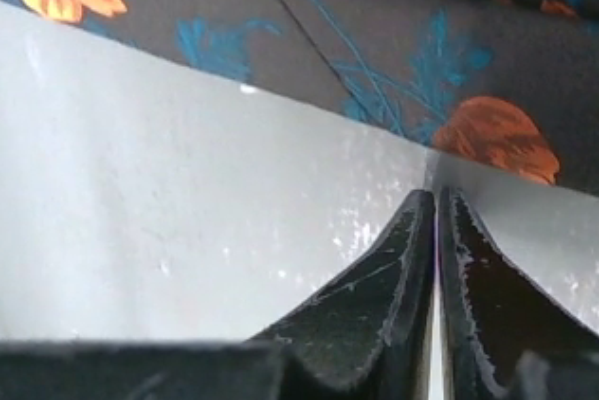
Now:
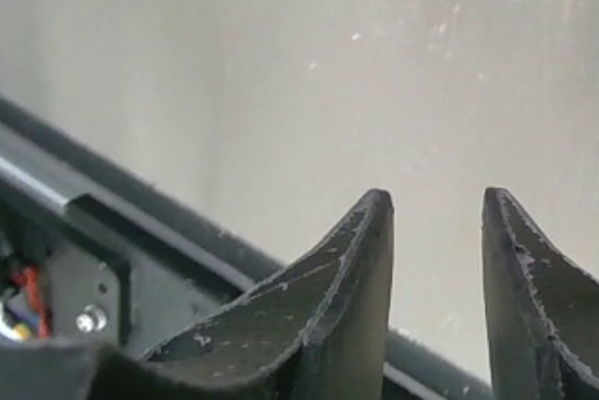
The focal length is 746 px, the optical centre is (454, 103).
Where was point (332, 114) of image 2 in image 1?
hidden
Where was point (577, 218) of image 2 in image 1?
out of view
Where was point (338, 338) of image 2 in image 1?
on the gripper
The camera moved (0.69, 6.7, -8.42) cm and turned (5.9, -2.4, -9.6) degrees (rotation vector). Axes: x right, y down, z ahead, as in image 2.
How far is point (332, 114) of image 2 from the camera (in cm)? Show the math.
In image 1: hidden, so can't triangulate
Depth by eye ≈ 26.8 cm
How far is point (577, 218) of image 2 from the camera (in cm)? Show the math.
In image 1: out of view, so can't triangulate
Depth by eye ≈ 23.3 cm
